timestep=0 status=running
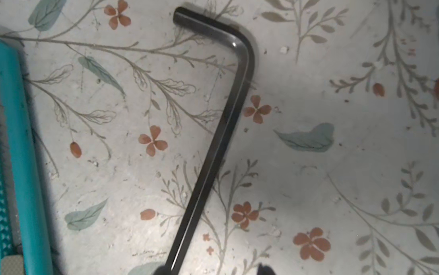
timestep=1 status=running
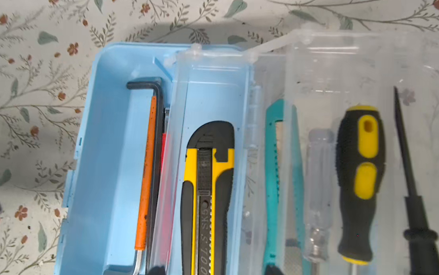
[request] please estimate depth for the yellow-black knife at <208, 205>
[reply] 20.1 cm
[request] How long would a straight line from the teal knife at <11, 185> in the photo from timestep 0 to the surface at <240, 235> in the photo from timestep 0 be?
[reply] 12.1 cm
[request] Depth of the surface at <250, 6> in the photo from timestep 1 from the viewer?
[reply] 31.9 cm
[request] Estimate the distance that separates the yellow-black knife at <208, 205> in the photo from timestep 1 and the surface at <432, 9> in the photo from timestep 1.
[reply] 30.9 cm
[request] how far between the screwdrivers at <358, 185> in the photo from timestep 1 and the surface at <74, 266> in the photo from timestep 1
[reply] 24.6 cm
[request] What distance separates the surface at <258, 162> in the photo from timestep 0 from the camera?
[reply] 13.4 cm
